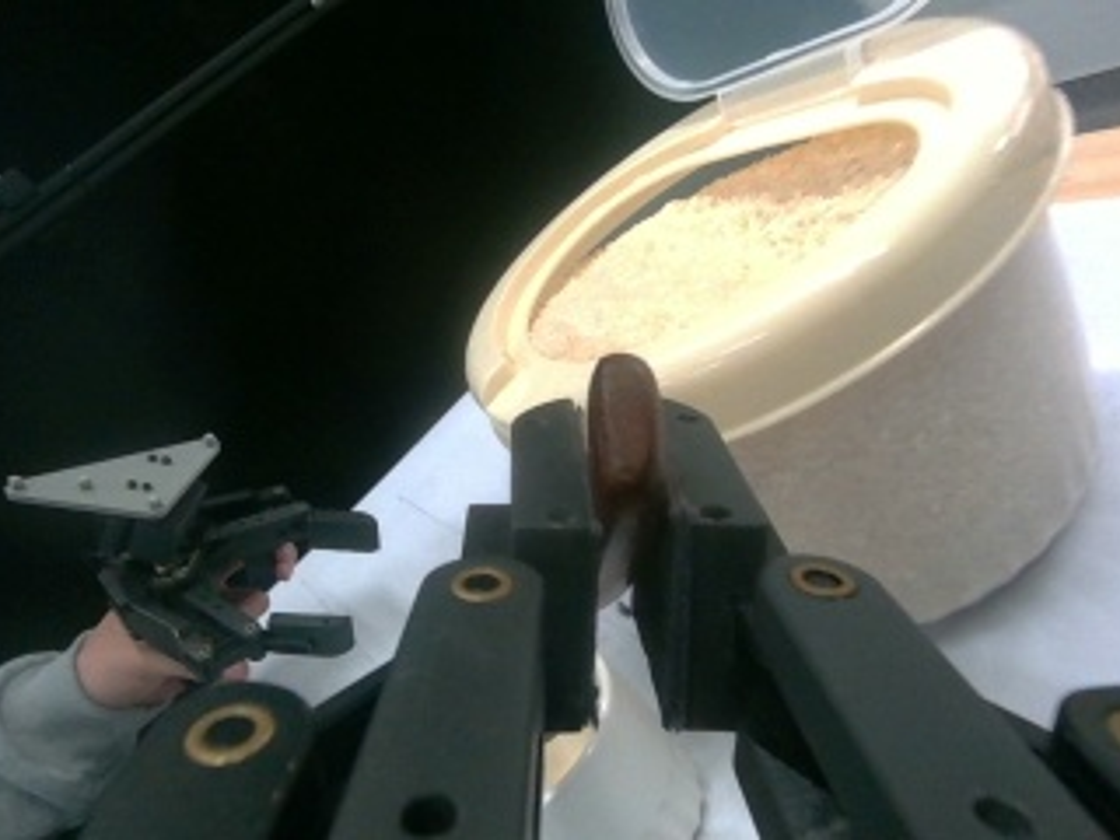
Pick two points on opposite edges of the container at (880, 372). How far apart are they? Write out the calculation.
Actual size ≈ 19.2 cm
Edge pixels: (613, 171), (1088, 378)
Size in the image = √((1088 - 613)² + (378 - 171)²) = 518 px
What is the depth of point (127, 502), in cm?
36.1
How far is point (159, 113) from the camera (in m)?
1.051
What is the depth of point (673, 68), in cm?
31.4
